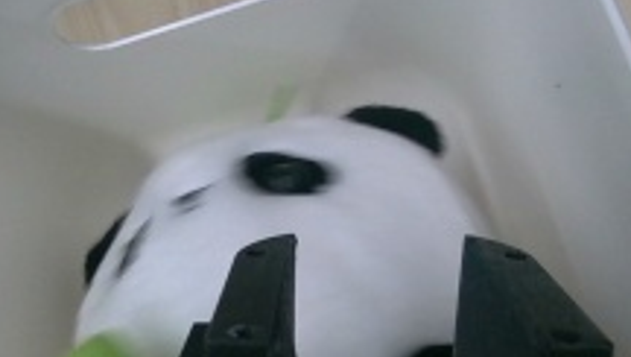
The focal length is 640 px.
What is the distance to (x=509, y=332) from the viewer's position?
81 millimetres

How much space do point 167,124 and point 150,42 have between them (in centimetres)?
5.8

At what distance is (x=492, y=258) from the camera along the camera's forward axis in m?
0.094

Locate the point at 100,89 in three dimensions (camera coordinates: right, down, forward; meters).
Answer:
(-0.078, -0.032, 0.233)

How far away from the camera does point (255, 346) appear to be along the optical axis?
71mm

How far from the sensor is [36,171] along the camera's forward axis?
23.3 centimetres

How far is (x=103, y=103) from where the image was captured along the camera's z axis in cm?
24.1

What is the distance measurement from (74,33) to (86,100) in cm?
10.0

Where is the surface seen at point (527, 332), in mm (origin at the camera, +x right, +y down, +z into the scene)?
(26, 19, 75)

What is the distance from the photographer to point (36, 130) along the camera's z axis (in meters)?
0.229

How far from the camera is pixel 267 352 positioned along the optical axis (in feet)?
0.233

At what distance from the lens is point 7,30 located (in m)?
0.193

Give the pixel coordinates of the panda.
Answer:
(340,191)
